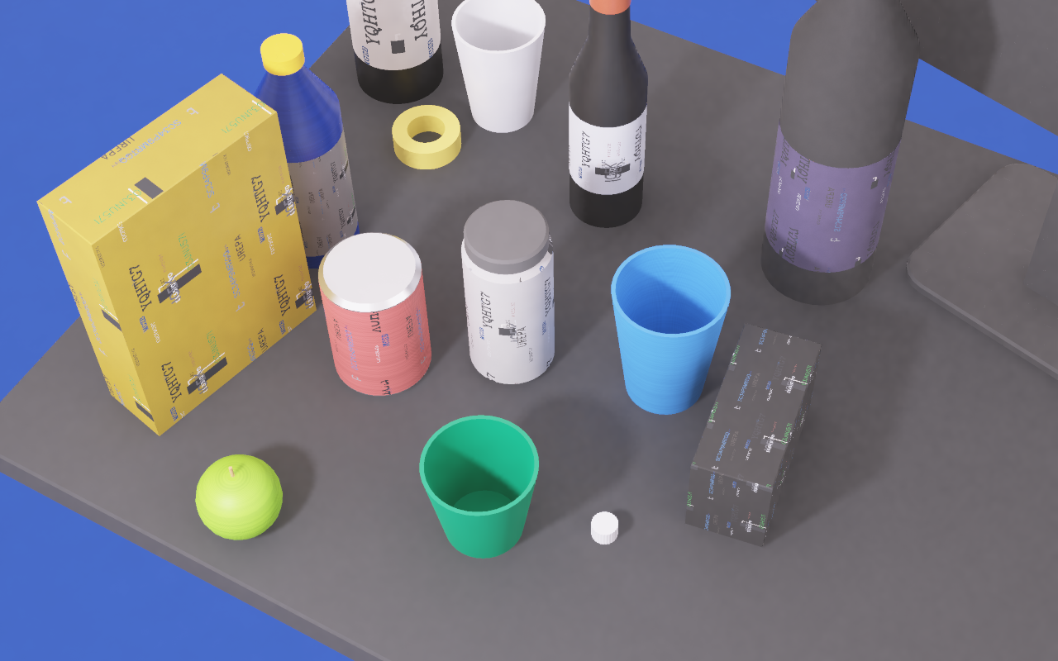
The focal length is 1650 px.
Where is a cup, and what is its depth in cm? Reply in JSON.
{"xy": [502, 72], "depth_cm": 134.2}
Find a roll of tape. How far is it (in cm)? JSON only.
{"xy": [429, 150], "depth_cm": 137.2}
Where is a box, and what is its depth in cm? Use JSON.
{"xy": [751, 435], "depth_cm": 112.2}
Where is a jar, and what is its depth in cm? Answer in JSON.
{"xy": [509, 291], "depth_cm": 115.2}
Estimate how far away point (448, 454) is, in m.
1.146
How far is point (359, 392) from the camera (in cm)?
124.0
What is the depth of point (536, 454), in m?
1.116
